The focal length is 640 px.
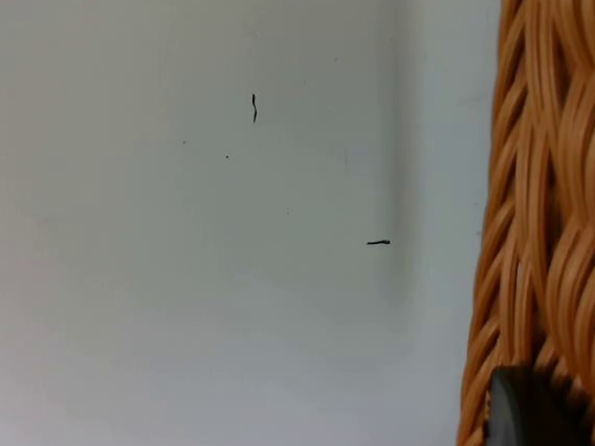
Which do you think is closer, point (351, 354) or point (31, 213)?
point (31, 213)

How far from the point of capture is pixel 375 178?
1.133ft

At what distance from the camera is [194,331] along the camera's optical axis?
1.053ft

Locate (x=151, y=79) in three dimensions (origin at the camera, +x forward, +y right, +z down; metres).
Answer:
(0.295, -0.066, -0.065)

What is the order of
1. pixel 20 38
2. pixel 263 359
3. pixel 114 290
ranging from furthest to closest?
pixel 263 359, pixel 114 290, pixel 20 38

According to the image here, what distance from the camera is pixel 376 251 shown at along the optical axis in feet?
1.16

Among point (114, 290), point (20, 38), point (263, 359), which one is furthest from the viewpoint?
point (263, 359)

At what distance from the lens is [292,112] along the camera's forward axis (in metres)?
0.32

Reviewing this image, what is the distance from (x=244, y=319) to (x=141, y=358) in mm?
54

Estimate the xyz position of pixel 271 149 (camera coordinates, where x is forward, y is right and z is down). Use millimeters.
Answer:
(321, -13, -37)

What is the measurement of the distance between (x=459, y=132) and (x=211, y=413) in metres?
0.20

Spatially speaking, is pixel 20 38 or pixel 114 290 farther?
pixel 114 290

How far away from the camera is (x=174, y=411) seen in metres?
0.32

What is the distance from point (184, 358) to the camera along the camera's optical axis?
1.055 feet

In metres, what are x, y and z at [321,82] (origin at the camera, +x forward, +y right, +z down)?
(0.325, 0.012, -0.071)

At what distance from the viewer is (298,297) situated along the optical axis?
1.114 ft

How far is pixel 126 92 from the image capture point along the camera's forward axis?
0.29m

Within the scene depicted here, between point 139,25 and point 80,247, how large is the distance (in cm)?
10.3

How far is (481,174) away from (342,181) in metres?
0.09

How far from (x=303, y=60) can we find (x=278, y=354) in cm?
15.2

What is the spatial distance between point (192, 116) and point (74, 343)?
0.12 meters

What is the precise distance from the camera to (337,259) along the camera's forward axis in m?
0.34
